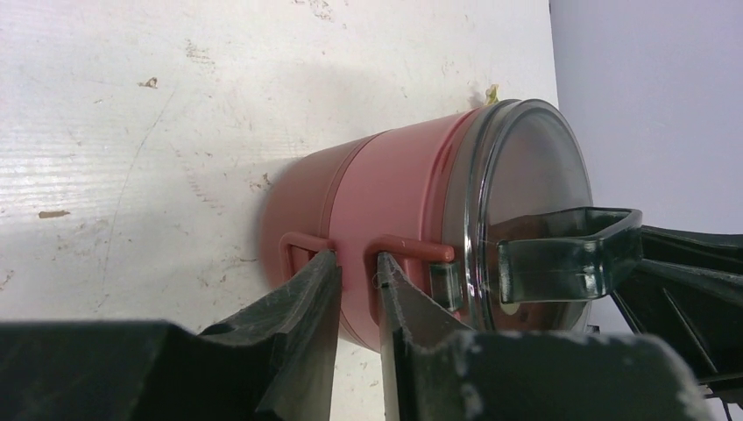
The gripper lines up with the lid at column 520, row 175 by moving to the right.
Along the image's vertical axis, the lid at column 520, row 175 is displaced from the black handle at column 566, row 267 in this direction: up.
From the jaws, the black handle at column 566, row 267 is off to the right as seen in the photo.
